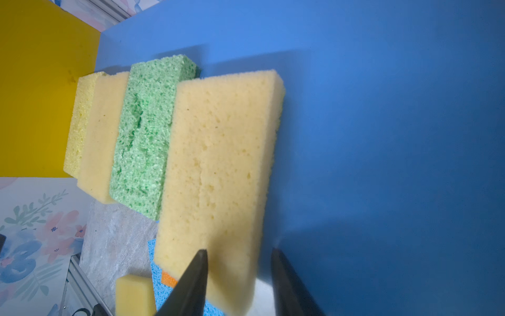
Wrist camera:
Centering the tool tip on the small pale sponge located at (93, 180) calls for a sideways translation of fourteen centimetres left.
To line up on the green sponge located at (137, 177), the camera view shows the gripper should go up.
The camera depth at the yellow sponge located at (86, 82) is twenty-two centimetres.
To bring the tool in line with the green sponge located at (137, 177), nudge it left.
The gripper's remaining advance to be level with the small pale sponge located at (93, 180) is nine centimetres.
The gap between the jaw tips and the blue sponge located at (160, 290) is about thirty-two centimetres.
To bring the jaws onto the yellow sponge located at (86, 82) vertically in the wrist view, the gripper should travel seven centimetres up.
